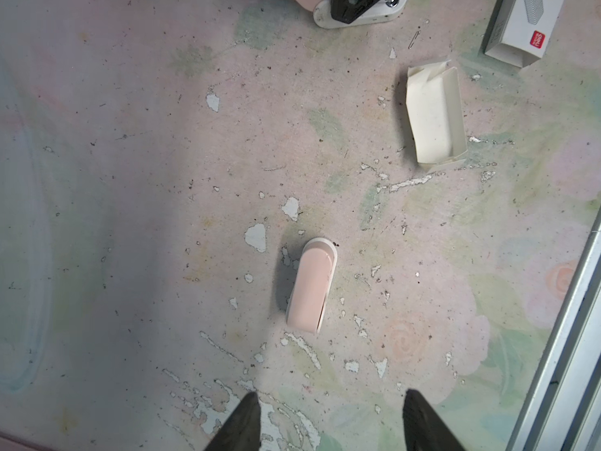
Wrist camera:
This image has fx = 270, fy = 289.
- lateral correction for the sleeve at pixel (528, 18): right
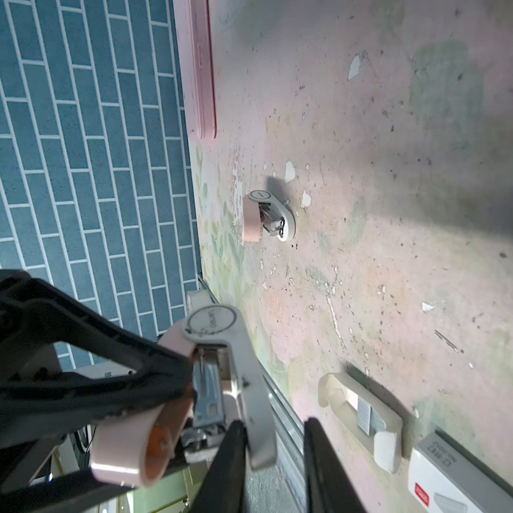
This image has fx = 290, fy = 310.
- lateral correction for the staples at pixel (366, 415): right
